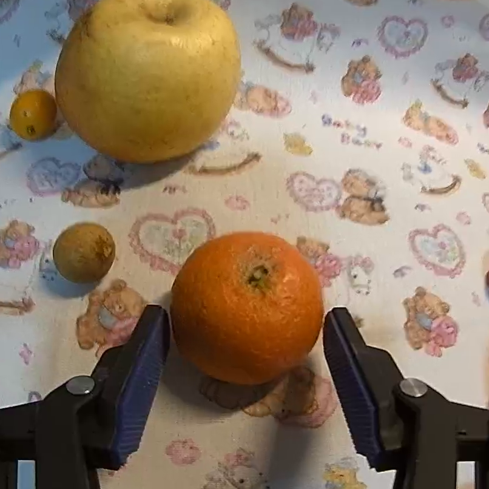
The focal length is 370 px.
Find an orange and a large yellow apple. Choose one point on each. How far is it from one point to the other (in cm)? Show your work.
Orange: at (245, 310), depth: about 10.1 cm
Large yellow apple: at (147, 71), depth: about 13.2 cm
Gap across the image: about 9.0 cm
Depth gap = 13.2 - 10.1 = 3.1 cm
Distance = sqrt(gap across the image^2 + depth gap^2) = sqrt(9.0^2 + 3.1^2) = 9.5 cm
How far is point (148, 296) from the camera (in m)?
0.139
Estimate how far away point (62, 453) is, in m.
0.054
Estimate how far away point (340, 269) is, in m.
0.159
